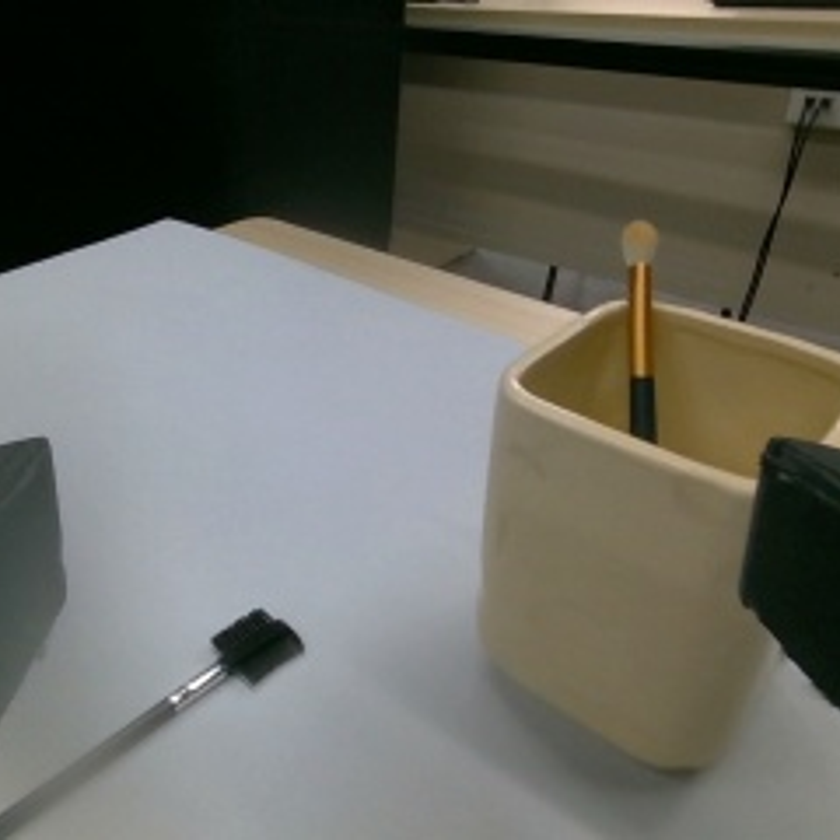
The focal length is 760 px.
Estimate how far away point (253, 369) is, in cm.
44.1
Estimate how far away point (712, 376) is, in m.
0.237
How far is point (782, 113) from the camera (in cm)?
124.1
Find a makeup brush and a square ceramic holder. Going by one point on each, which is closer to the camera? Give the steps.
Makeup brush: at (638, 239), depth ≈ 23.4 cm
Square ceramic holder: at (621, 631), depth ≈ 20.2 cm
Comparison: 20.2 < 23.4
Closer to the camera: square ceramic holder
